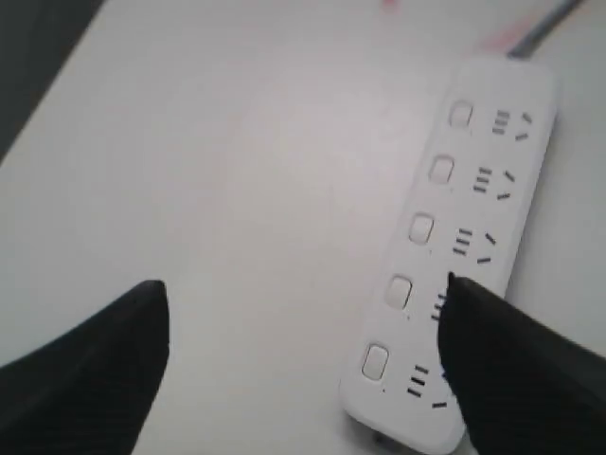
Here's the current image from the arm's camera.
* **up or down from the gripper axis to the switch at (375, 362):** down
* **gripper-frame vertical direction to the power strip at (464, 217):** down
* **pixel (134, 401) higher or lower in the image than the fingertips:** lower
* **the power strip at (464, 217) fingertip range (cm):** 19
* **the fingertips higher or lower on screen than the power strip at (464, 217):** lower
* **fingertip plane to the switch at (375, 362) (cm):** 12
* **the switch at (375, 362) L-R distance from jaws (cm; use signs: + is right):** +4
